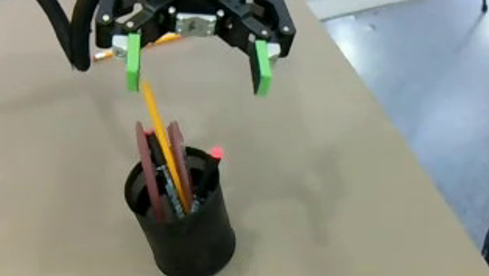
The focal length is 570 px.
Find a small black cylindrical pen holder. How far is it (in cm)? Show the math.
Pixel: (192, 245)
Endpoints: (144, 230), (224, 203)
Size in the image = √((224 − 144)² + (230 − 203)²) = 84 px
Physical size ≈ 7.2 cm
Depth = focal length × physical size ÷ size in the image = 570 × 7.2 ÷ 84 = 48.9 cm
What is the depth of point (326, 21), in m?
2.34
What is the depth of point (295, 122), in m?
0.64
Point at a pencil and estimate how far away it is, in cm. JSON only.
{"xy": [161, 131], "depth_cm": 47.0}
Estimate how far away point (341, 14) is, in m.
2.35
